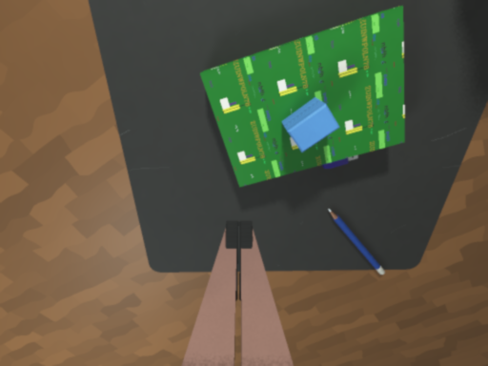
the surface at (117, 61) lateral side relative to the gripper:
left
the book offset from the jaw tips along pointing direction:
5.7 in
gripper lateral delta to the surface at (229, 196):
left by 0.6 in
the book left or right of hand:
right
